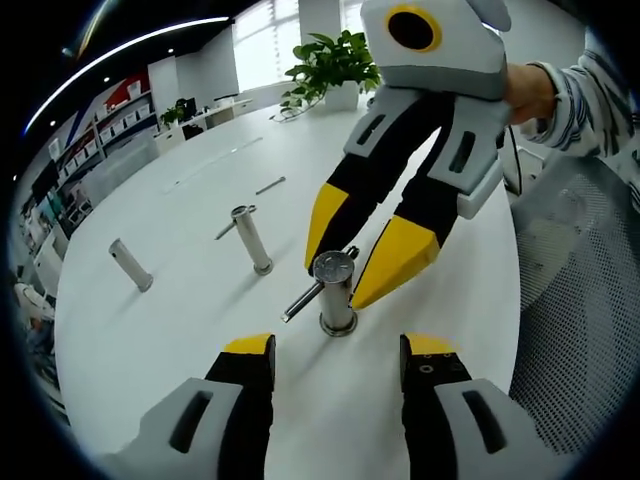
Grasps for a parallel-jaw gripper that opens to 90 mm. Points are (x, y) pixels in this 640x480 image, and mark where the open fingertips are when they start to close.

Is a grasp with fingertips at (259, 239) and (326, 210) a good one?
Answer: No

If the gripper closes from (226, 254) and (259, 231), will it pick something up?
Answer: No

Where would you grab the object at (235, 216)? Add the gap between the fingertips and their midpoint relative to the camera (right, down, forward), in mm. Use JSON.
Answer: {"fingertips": [[209, 261], [285, 230]], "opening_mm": 66, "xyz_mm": [-68, 1, 155]}

